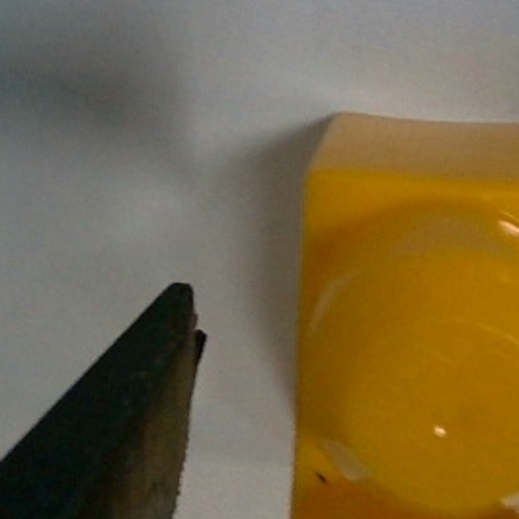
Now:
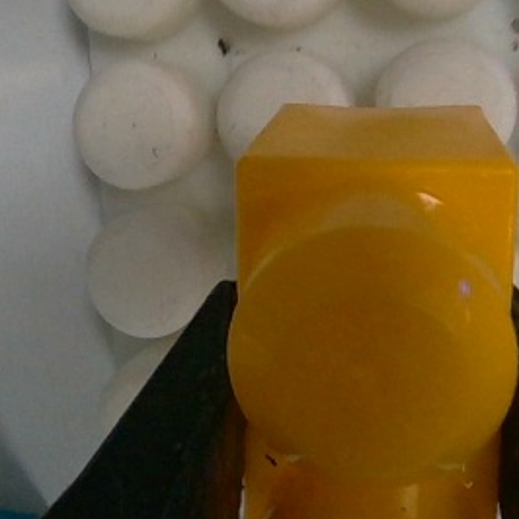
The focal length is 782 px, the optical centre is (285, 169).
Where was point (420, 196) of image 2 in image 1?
moved
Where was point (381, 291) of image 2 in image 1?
moved
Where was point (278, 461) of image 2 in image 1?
on the gripper
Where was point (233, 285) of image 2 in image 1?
on the gripper
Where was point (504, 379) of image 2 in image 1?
on the gripper
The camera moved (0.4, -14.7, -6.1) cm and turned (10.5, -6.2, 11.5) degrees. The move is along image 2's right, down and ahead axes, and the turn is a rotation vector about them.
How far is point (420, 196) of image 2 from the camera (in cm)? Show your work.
Match in image 1: it moved, so can't triangulate
Depth by eye ≈ 8.1 cm
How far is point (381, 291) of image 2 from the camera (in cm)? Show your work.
Match in image 1: it moved, so can't triangulate
Depth by eye ≈ 6.9 cm
